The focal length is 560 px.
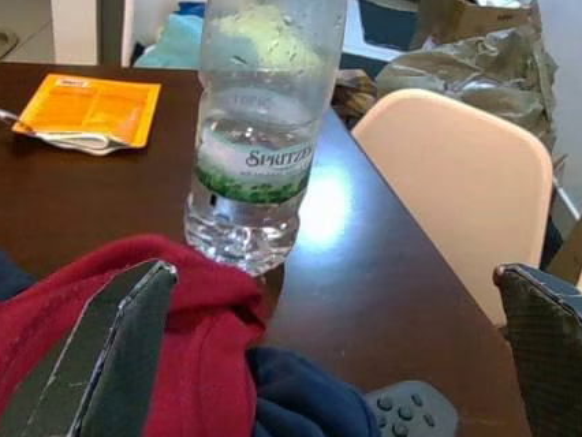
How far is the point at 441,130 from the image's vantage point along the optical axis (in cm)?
67.2

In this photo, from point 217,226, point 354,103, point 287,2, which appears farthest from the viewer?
point 354,103

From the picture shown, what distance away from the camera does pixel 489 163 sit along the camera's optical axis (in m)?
0.654

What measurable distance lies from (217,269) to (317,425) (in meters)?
0.084

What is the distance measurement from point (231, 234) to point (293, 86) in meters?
0.113

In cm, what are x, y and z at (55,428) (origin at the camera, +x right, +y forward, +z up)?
(-2.8, 6.7, -2.5)

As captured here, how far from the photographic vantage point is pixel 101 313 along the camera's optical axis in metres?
0.086

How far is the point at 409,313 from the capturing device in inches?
16.25

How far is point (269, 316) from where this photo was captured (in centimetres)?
38.9

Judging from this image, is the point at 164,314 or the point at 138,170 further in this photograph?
the point at 138,170

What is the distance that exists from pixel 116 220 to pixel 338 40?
228mm

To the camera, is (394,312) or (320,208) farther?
(320,208)

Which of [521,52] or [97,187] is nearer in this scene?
[97,187]

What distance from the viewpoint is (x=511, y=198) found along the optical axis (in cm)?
64.4

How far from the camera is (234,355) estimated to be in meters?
0.234

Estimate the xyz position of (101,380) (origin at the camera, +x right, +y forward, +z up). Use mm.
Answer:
(-25, 75, -21)

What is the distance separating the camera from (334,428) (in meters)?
0.244

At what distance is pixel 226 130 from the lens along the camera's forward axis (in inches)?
13.38

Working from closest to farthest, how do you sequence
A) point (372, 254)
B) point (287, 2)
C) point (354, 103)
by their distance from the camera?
point (287, 2) → point (372, 254) → point (354, 103)

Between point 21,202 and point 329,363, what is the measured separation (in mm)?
265

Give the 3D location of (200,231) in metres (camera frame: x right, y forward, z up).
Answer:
(-0.063, 0.393, -0.009)

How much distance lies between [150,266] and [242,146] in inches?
9.49

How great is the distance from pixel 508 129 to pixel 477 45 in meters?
1.111
